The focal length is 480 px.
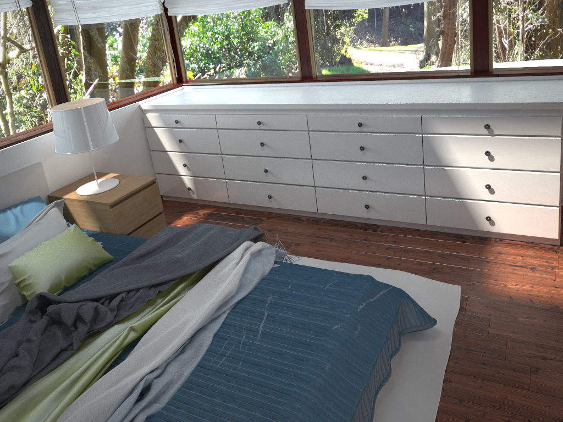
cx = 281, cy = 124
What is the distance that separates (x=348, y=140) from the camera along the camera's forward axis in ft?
10.6

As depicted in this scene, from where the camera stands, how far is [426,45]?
3.52m

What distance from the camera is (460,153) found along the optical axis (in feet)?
9.53

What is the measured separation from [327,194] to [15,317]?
201 cm

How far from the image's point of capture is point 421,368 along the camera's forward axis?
2.06 m

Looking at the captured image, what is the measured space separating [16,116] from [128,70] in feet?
3.54

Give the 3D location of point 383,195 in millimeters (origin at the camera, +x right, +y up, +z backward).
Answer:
(686, -484, -3227)

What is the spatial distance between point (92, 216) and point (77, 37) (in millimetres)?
1418

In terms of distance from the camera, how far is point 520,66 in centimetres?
327

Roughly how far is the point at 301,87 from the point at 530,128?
5.73ft

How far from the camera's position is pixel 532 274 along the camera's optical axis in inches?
102

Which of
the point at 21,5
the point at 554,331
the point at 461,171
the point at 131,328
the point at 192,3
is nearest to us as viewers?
the point at 131,328

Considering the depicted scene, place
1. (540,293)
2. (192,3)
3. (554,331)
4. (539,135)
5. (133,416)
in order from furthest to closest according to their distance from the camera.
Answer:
1. (192,3)
2. (539,135)
3. (540,293)
4. (554,331)
5. (133,416)

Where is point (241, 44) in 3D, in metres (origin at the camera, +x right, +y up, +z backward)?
(-0.36, 0.70, -4.24)

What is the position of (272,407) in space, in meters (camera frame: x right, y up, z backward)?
(-0.03, -0.95, -1.60)

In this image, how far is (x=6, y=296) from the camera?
2.31 m

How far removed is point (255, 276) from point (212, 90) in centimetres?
227

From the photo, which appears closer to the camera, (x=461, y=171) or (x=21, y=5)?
(x=461, y=171)

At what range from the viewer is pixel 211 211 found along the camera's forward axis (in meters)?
3.89

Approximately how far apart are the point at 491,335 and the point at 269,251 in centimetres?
111

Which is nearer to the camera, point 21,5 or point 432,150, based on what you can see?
point 432,150

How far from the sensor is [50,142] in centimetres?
330

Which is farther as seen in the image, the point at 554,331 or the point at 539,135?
the point at 539,135
